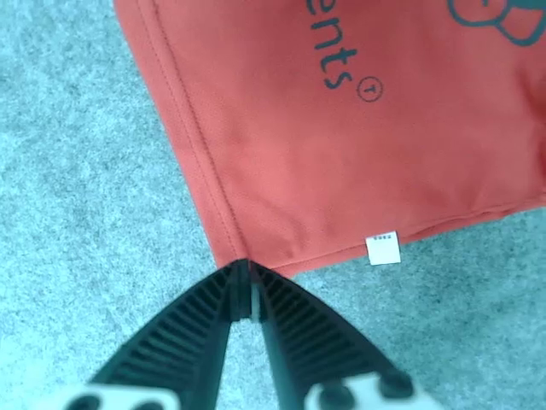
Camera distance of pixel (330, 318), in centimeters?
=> Around 9.9 cm.
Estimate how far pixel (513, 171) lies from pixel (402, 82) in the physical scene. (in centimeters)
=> It comes to 6.9 cm.
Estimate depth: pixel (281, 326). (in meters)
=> About 0.098 m.
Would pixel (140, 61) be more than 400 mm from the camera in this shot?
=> No
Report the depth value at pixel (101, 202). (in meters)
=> The depth is 0.201 m.
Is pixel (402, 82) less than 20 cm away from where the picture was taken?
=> Yes
